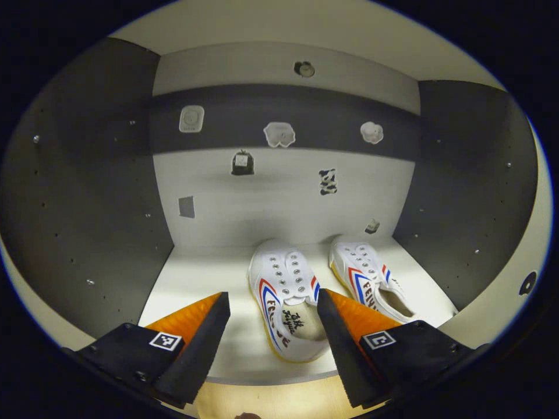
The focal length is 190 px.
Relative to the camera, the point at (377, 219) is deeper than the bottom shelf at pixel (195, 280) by 115 millimetres.
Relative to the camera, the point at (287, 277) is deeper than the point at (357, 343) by 159 millimetres.
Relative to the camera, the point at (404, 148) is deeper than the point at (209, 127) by 55 millimetres.
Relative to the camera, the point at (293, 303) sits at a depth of 189 millimetres.
